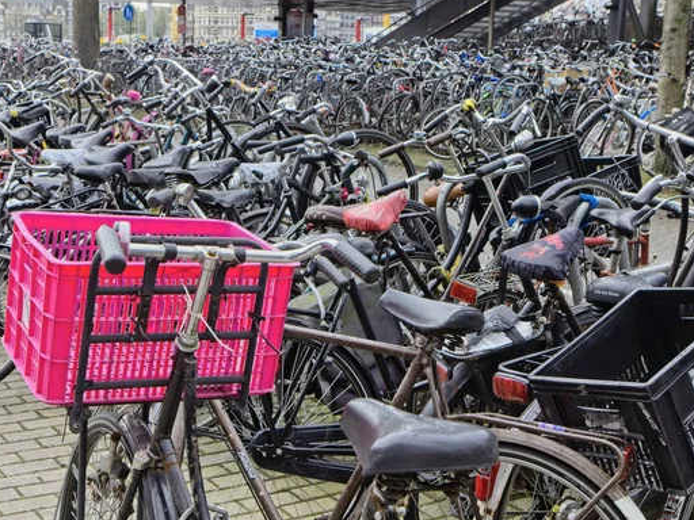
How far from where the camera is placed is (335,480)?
3.92 metres

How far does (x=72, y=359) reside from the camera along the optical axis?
232cm

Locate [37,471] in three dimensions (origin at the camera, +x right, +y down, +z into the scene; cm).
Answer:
(-127, 87, 439)

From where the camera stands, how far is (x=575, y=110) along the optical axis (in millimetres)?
12918

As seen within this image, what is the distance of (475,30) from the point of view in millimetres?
29416

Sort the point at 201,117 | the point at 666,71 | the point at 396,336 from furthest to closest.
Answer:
the point at 666,71, the point at 201,117, the point at 396,336

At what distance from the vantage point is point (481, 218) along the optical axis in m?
5.46

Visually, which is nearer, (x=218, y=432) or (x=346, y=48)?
(x=218, y=432)

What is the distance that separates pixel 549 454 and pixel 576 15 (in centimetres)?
3389

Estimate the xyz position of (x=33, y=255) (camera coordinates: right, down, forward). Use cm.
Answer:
(-71, -1, 241)

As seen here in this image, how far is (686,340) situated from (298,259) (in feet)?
4.20

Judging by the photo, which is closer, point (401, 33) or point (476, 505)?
point (476, 505)

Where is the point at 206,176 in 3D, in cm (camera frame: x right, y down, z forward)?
(-71, -42, 540)

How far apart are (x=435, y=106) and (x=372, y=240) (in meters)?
9.58

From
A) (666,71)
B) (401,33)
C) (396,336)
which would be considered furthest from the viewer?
(401,33)

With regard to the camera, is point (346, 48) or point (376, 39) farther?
point (376, 39)

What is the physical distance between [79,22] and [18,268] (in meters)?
15.6

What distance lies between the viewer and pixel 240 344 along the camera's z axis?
2.50m

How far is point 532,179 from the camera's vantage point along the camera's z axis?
5.93m

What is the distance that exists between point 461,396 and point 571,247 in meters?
0.62

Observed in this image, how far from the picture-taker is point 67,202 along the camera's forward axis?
18.1 feet

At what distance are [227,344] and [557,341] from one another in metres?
1.54

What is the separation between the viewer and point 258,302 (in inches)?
96.3
